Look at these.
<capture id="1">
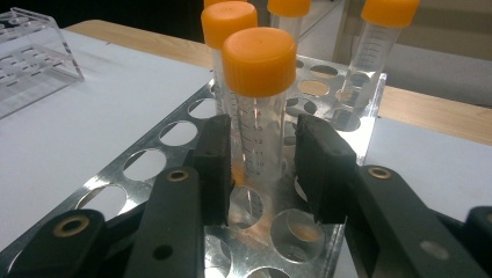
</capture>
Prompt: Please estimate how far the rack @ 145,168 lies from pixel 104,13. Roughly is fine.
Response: 1417 millimeters

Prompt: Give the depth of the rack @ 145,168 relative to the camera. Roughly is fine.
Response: 110 millimeters

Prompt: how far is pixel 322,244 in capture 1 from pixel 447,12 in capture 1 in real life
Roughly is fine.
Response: 1360 millimeters

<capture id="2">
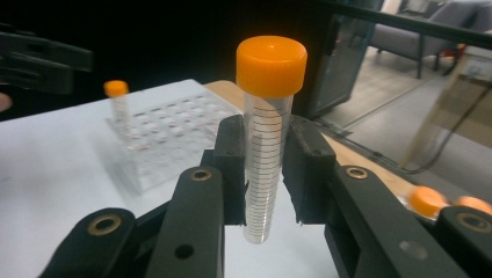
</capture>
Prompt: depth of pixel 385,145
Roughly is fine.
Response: 1696 millimeters

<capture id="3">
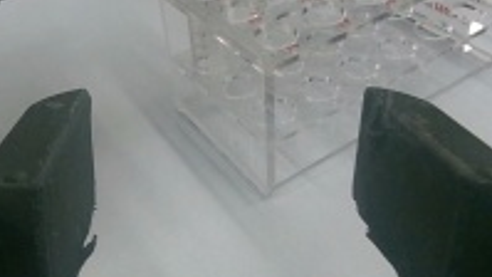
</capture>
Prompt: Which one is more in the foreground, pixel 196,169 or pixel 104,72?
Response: pixel 196,169

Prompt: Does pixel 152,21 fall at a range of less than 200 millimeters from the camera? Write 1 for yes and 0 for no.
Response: 0

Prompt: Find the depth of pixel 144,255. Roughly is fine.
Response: 220 millimeters

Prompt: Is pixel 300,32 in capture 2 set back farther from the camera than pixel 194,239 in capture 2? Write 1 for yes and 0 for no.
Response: 1

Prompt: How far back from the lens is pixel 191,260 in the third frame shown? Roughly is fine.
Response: 218 millimeters

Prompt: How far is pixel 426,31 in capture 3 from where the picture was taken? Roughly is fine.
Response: 270 millimeters

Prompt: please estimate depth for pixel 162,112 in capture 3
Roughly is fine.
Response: 286 millimeters

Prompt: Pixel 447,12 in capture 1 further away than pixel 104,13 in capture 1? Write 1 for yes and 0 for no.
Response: 0

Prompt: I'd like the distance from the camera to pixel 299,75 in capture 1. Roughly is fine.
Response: 165 millimeters

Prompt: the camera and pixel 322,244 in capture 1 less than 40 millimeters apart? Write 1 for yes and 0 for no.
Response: 0

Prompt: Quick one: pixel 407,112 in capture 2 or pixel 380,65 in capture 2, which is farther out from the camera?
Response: pixel 380,65 in capture 2

